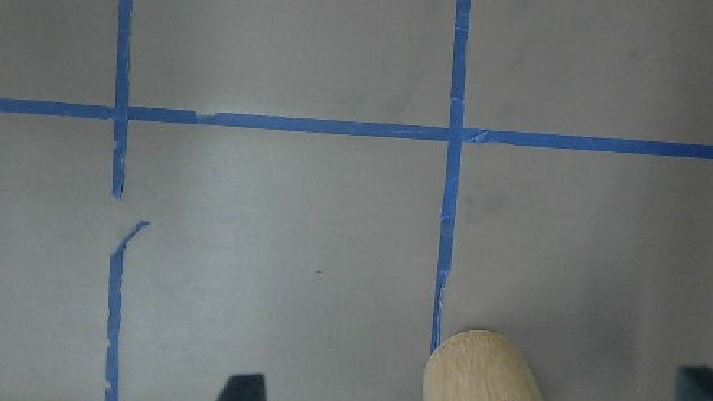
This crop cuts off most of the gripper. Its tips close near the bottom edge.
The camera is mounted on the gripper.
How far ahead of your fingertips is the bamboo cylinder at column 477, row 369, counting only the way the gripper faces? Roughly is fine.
0.26 meters

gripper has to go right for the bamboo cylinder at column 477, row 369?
yes

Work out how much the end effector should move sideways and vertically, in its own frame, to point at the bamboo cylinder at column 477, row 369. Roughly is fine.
0.03 meters right / 0.11 meters down

